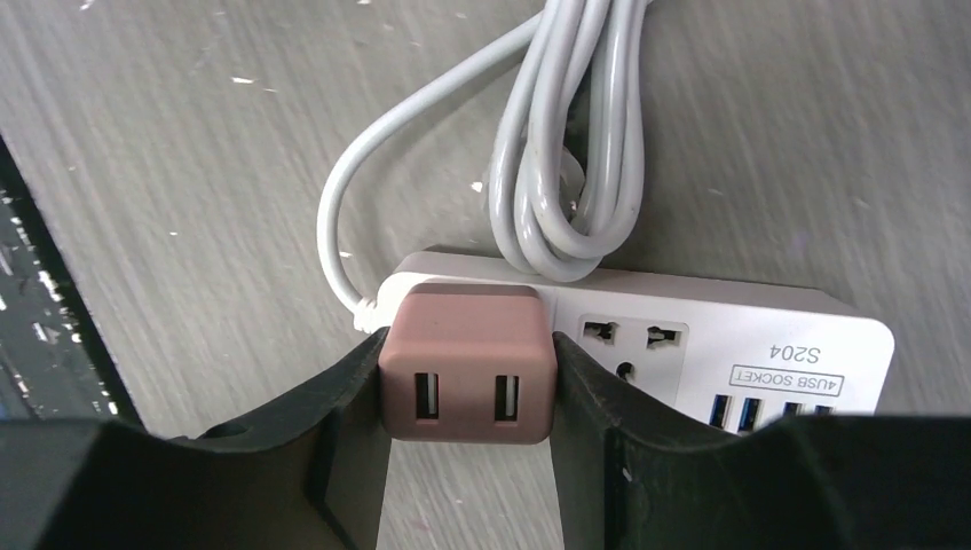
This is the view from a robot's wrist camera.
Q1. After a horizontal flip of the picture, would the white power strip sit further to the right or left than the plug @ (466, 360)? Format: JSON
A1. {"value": "left"}

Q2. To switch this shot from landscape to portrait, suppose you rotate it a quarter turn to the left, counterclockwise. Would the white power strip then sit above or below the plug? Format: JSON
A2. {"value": "above"}

